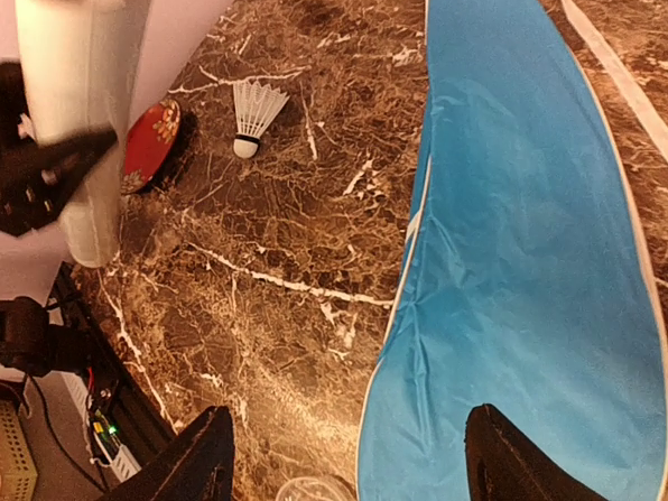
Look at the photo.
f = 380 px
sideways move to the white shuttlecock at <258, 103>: 10 cm left
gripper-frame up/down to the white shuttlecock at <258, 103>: 5 cm up
